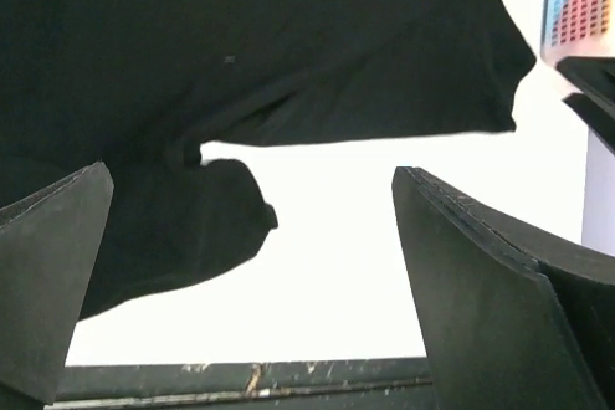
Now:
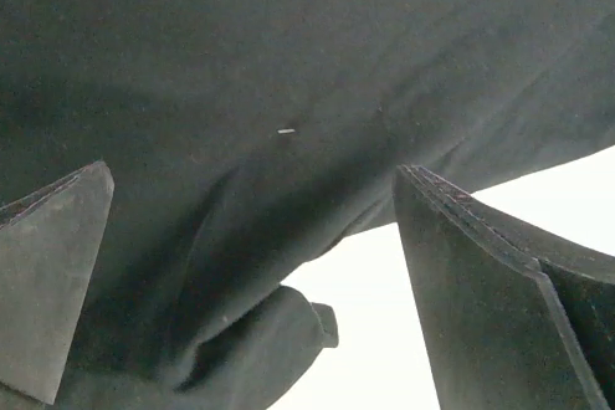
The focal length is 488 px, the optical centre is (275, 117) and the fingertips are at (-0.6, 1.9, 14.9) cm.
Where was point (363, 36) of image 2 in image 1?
[273, 6]
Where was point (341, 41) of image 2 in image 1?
[260, 5]
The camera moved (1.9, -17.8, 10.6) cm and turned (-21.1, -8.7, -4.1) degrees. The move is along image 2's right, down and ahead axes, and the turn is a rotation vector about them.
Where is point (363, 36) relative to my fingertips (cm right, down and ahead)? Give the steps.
Same point in image 1: (273, 6)
Lens distortion: small
Corrected for the turn = (273, 6) rotated by (21.1, 8.7, 4.1) degrees = (372, -211)
Parallax in y = -211 - 36 = -247 px
Pixels from centre = -211 - 117 = -328 px
Depth = (focal length * move down - pixels from centre * move ahead) / parallax = (488 * (-17.8) - (-328) * 10.6) / (-247) = (-8686.4 - (-3476.8)) / (-247) = -5209.6 / (-247) = 21.1 cm
Right of the camera = (x - centre x) * depth / focal length = (363 - 275) * 21.1 / 488 = 3.8 cm
Down from the camera = (y - centre y) * depth / focal length = (36 - 117) * 21.1 / 488 = -3.5 cm
Offset = (right, down, depth) - fingertips = (3.8, -3.5, 21.1) - (-0.6, 1.9, 14.9) = (4.4, -5.4, 6.2) cm
Between the fingers? no
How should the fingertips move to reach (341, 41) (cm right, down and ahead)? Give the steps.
Same point in image 1: (260, 5)
Lens distortion: small
Corrected for the turn = (260, 5) rotated by (21.1, 8.7, 4.1) degrees = (356, -213)
Parallax in y = -213 - 41 = -254 px
Pixels from centre = -213 - 117 = -330 px
Depth = (focal length * move down - pixels from centre * move ahead) / parallax = (488 * (-17.8) - (-330) * 10.6) / (-254) = (-8686.4 - (-3498)) / (-254) = -5188.4 / (-254) = 20.4 cm
Right of the camera = (x - centre x) * depth / focal length = (341 - 275) * 20.4 / 488 = 2.8 cm
Down from the camera = (y - centre y) * depth / focal length = (41 - 117) * 20.4 / 488 = -3.2 cm
Offset = (right, down, depth) - fingertips = (2.8, -3.2, 20.4) - (-0.6, 1.9, 14.9) = (3.4, -5.1, 5.5) cm
Between the fingers? no
